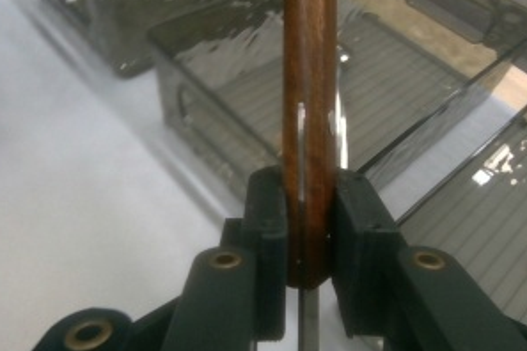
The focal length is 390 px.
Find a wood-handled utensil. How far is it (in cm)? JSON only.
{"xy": [307, 93], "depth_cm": 8.7}
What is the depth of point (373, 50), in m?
0.368
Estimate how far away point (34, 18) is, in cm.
34.2
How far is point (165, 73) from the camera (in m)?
0.236
